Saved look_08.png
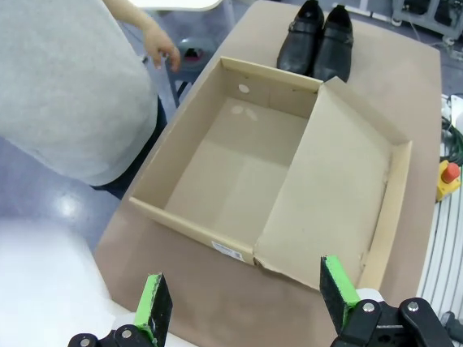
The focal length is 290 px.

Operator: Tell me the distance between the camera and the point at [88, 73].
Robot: Seen from the camera, the point at [88, 73] lies at a depth of 47.9 cm.
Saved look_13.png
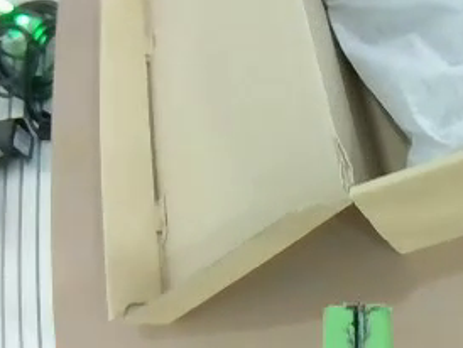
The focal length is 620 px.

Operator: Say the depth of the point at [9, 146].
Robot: As far as I can tell, the point at [9, 146] is 72.9 cm from the camera.
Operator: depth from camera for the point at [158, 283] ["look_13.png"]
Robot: The point at [158, 283] has a depth from the camera of 45.8 cm.
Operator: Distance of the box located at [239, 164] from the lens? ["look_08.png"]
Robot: From the lens, the box located at [239, 164] is about 57.7 cm away.
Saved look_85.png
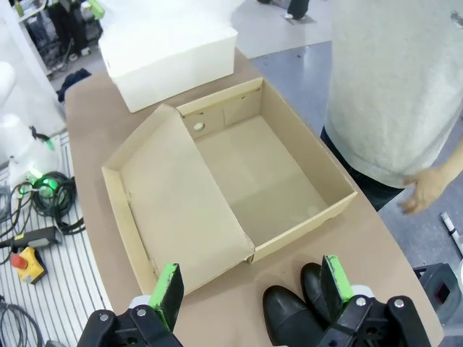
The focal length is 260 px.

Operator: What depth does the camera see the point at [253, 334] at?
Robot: The range from the camera to the point at [253, 334] is 40.8 cm.
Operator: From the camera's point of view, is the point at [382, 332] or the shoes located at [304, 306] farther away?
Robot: As for the shoes located at [304, 306] and the point at [382, 332], the farther away is the shoes located at [304, 306].
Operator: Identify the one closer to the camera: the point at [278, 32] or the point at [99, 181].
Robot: Of the two, the point at [278, 32] and the point at [99, 181], the one nearest the camera is the point at [99, 181].
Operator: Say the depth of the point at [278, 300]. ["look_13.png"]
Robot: From the lens, the point at [278, 300] is about 40.6 cm away.
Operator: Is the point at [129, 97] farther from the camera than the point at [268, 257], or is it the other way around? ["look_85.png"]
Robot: Given the point at [129, 97] and the point at [268, 257], the farther one from the lens is the point at [129, 97].
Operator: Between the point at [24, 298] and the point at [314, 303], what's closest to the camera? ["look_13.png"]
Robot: Out of the point at [24, 298] and the point at [314, 303], closest to the camera is the point at [314, 303].
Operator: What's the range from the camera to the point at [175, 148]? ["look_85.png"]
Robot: The scene depth at the point at [175, 148] is 49.3 cm.
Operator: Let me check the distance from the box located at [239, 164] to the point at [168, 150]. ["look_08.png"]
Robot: The estimated distance from the point at [168, 150] to the box located at [239, 164] is 14.8 cm.
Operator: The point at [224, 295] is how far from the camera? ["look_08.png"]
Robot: The distance from the camera to the point at [224, 295] is 46.8 cm.
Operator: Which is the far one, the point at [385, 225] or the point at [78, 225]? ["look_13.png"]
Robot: For the point at [385, 225] versus the point at [78, 225], the deeper object is the point at [78, 225].
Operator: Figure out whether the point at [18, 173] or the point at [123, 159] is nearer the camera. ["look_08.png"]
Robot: Comparing the point at [123, 159] with the point at [18, 173], the nearer to the camera is the point at [123, 159].
